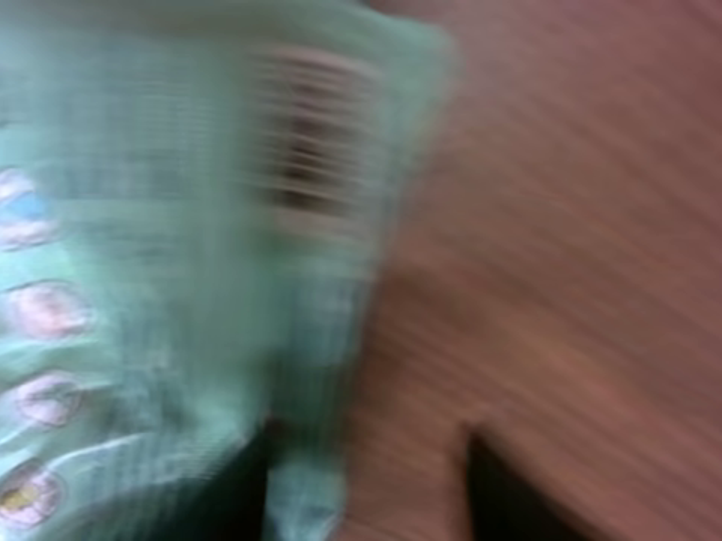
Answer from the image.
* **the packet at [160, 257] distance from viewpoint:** 10 centimeters
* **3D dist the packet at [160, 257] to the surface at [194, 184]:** 2 centimeters
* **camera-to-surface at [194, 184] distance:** 10 centimeters
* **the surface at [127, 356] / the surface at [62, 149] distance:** 4 centimeters
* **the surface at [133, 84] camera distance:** 9 centimeters
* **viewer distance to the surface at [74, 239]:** 10 centimeters
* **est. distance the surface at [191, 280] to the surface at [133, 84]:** 4 centimeters
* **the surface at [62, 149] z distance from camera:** 9 centimeters
